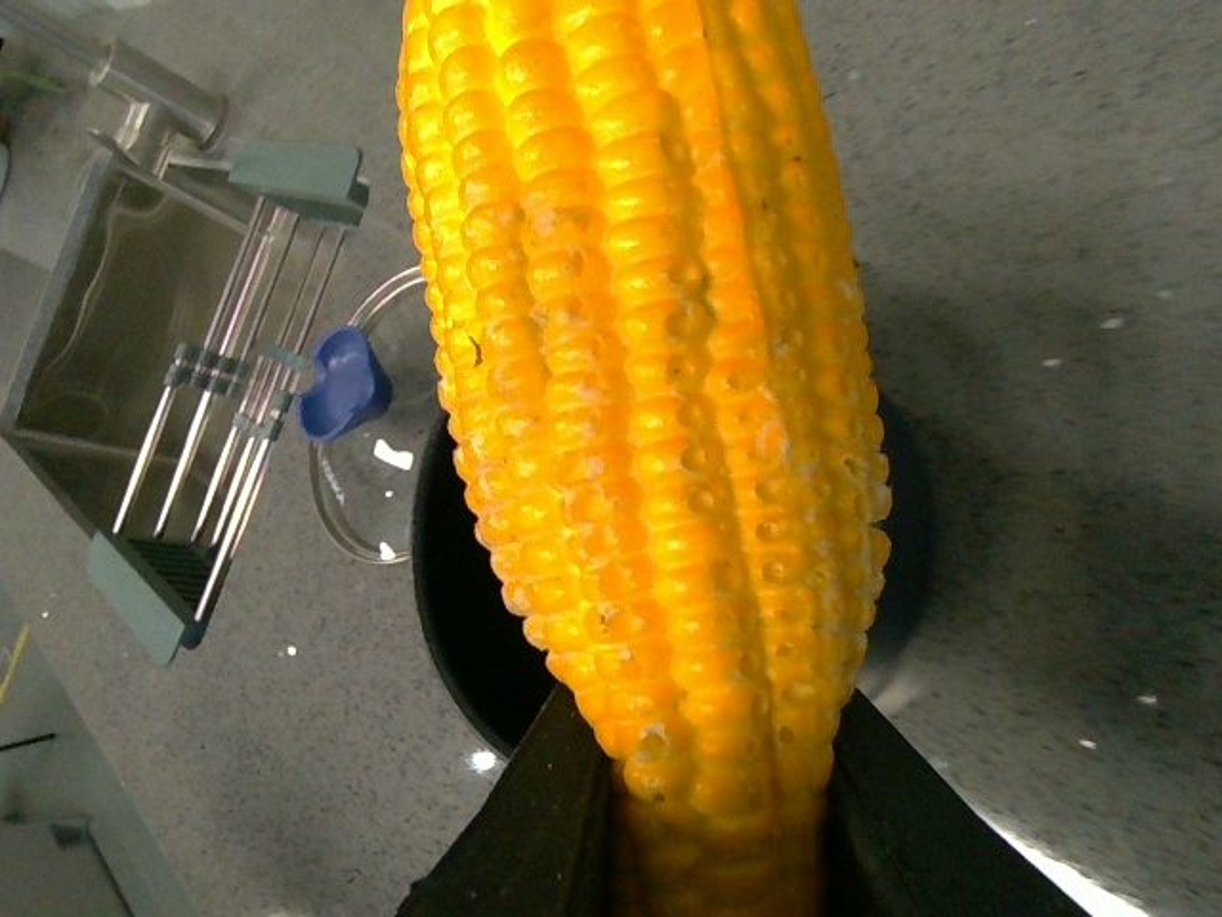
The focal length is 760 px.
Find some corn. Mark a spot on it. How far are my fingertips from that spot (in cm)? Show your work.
Where the fingertips would meet: pixel (671, 638), depth ~ 10.0 cm
Corn: pixel (659, 396), depth ~ 7.0 cm
Ahead = object depth - fingertip depth = 7.0 - 10.0 = -3.0 cm
Right of the fingertips ~ -0.3 cm
Down from the fingertips ~ -2.9 cm
Straight-line distance = sqrt(ahead**2 + right**2 + down**2) = sqrt((-3.0)**2 + (-0.3)**2 + (-2.9)**2) = 4.2 cm
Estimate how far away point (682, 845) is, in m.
0.071
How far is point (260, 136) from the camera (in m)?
0.618
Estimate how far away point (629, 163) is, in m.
0.070
